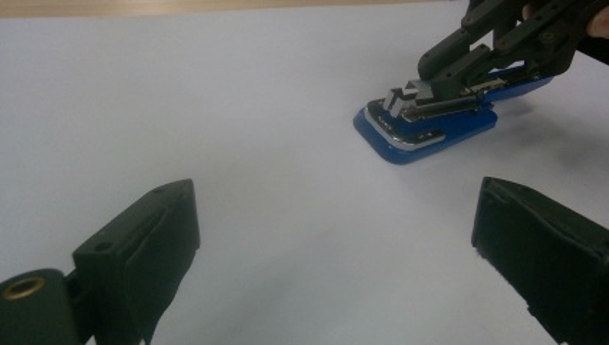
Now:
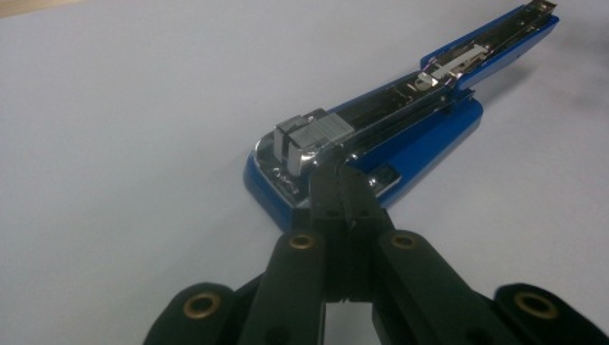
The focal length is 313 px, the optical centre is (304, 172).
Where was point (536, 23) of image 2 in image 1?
[540, 75]
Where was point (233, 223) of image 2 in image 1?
[348, 142]
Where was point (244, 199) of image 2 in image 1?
[354, 132]
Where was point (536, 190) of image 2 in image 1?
[523, 166]
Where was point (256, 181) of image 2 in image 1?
[364, 122]
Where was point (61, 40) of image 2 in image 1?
[233, 30]
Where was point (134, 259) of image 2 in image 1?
[298, 145]
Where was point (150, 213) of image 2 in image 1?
[303, 127]
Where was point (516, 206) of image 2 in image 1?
[509, 170]
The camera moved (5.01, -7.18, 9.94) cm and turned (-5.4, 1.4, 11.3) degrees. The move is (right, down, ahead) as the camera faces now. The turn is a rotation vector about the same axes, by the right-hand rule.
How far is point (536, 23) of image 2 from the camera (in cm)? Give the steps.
Match in image 1: (540, 75)
Lens distortion: small
With the camera's turn undone = (540, 75) rotated by (5.4, -1.4, -11.3) degrees = (511, -2)
Parallax in x = 511 − 536 = -25 px
Pixels from centre = 511 − 304 = 207 px
Depth = (focal length × move right − pixels from centre × move ahead) / parallax = (313 × 5.01 − 207 × 9.94) / (-25) = (1568.13 − 2057.58) / (-25) = -489.45 / (-25) = 19.6 cm
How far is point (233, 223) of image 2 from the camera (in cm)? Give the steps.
Match in image 1: (348, 142)
Lens distortion: small
With the camera's turn undone = (348, 142) rotated by (5.4, -1.4, -11.3) degrees = (331, 105)
Parallax in y = 105 − 223 = -118 px
Pixels from centre = 105 − 172 = -67 px
Depth = (focal length × move down − pixels from centre × move ahead) / parallax = (313 × (-7.18) − (-67) × 9.94) / (-118) = (-2247.34 − (-665.98)) / (-118) = -1581.36 / (-118) = 13.4 cm
